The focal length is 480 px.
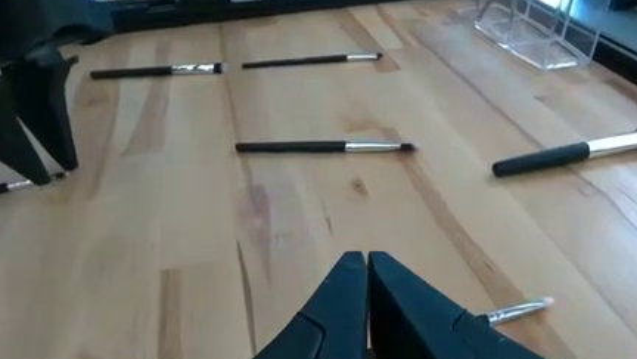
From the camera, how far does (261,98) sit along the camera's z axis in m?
0.426

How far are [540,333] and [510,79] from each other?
278mm

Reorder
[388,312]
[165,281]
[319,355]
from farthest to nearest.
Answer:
[165,281]
[388,312]
[319,355]

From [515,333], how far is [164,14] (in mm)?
527

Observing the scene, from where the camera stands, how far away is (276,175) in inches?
13.12

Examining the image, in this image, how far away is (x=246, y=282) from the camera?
0.257 m

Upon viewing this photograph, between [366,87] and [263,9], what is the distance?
23.9 cm

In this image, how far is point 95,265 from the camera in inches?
10.73

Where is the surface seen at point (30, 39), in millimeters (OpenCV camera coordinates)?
(-162, -79, 273)

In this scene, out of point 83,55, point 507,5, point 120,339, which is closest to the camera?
point 120,339

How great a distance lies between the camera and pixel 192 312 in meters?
0.242

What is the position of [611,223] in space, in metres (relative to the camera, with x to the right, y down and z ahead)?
(0.173, 0.026, 0.278)

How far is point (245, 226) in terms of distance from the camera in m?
0.292

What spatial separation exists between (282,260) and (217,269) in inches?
1.42

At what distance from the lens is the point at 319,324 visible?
70 mm

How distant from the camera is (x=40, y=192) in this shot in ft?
1.083

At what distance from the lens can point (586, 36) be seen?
0.450 metres

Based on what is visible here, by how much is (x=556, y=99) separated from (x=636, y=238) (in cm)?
16.8

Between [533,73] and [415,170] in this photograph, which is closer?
[415,170]

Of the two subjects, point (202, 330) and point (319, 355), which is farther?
point (202, 330)

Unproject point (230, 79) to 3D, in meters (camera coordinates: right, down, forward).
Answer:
(-0.084, -0.095, 0.463)

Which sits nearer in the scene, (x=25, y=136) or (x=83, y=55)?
(x=25, y=136)

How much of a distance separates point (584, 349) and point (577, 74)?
305 millimetres
